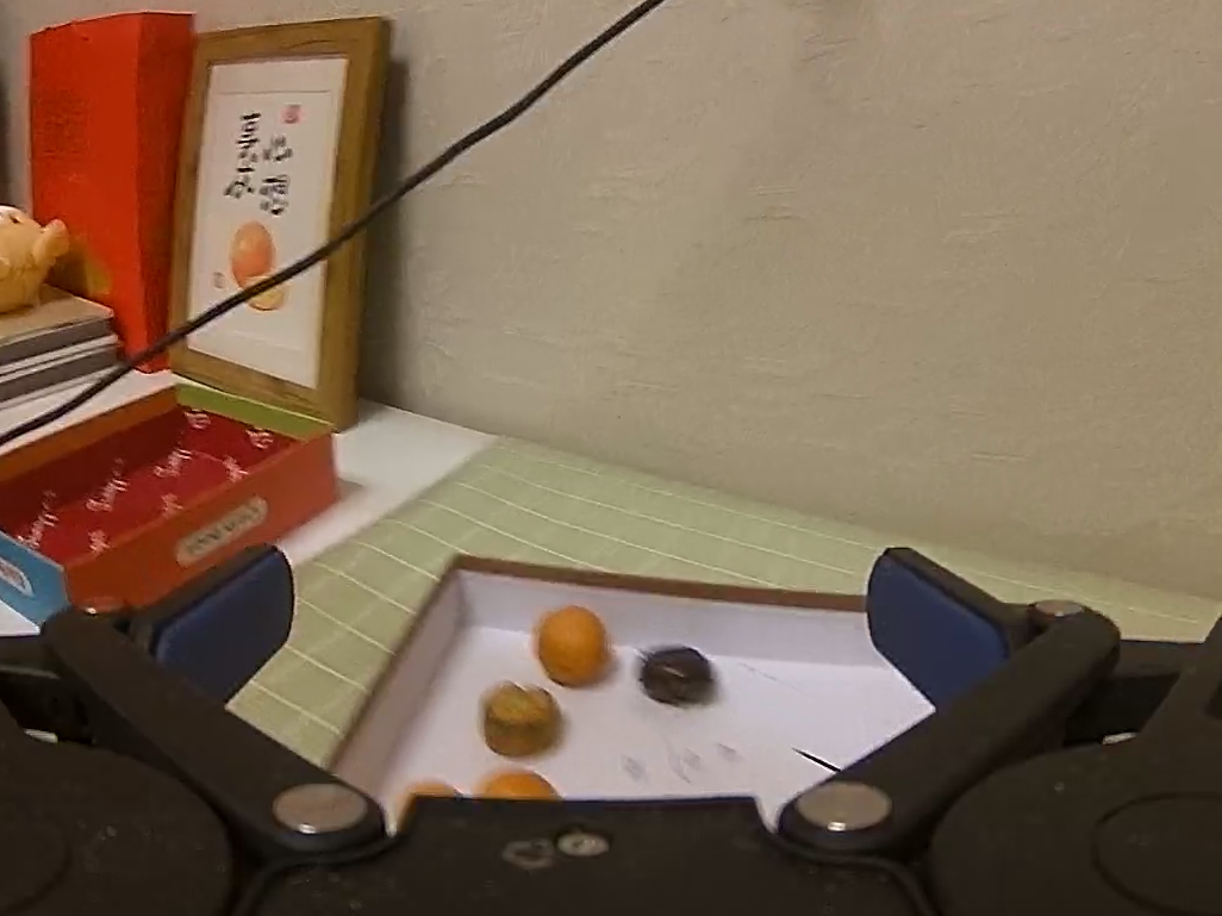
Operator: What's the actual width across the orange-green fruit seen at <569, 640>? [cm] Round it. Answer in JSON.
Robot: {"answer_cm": 4}
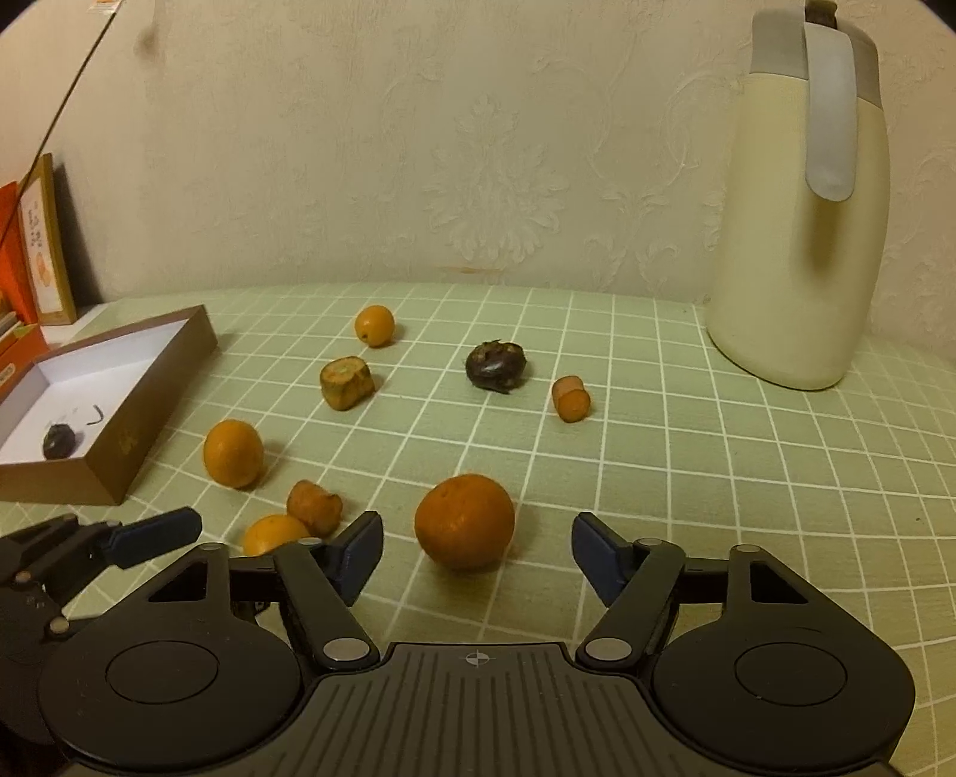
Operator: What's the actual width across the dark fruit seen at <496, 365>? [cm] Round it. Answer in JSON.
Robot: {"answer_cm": 4}
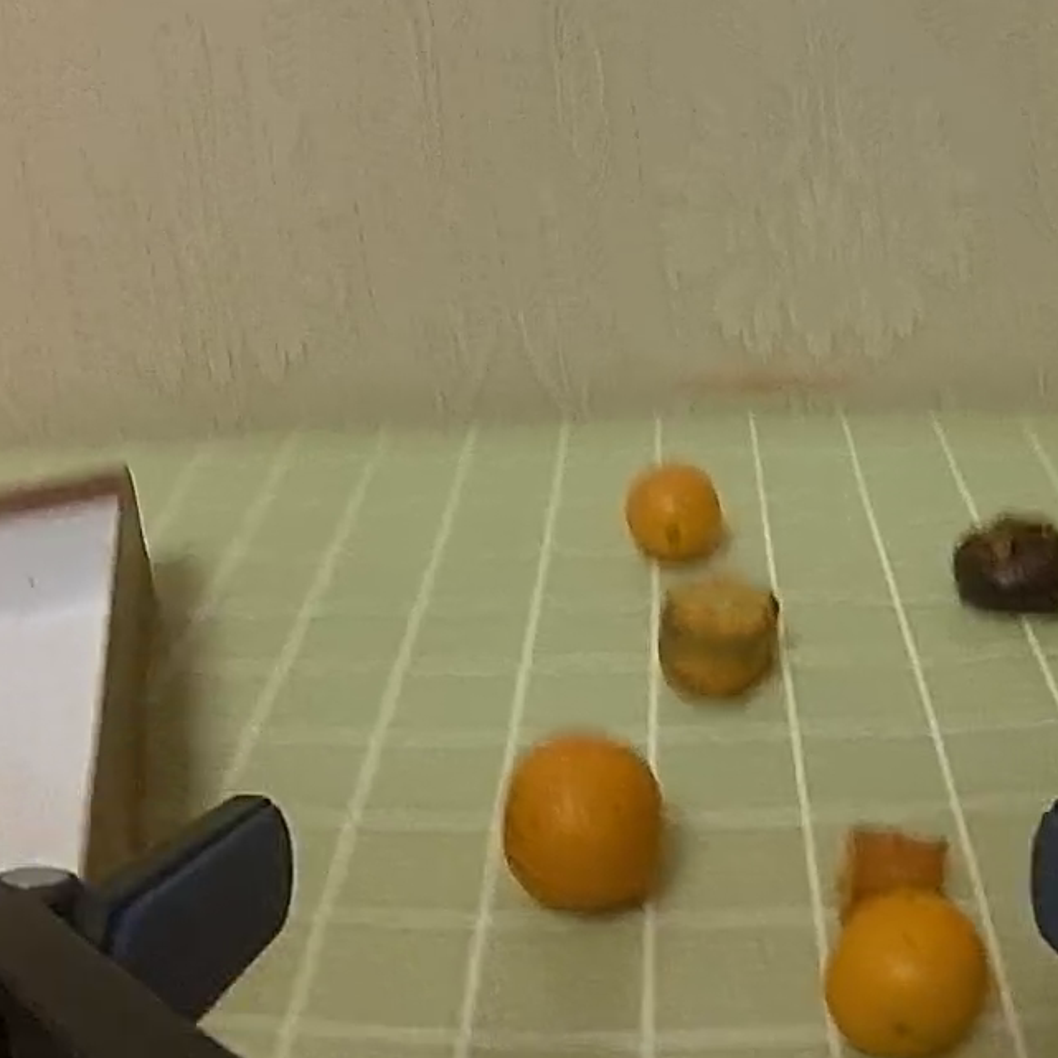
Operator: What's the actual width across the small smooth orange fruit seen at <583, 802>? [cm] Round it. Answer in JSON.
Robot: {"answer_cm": 3}
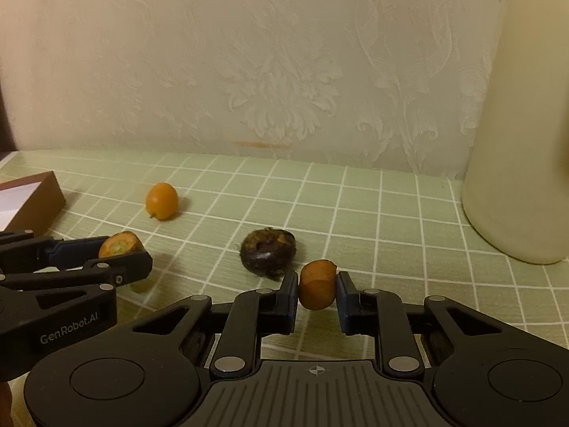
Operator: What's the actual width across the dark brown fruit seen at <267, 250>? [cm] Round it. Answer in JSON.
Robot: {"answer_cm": 4}
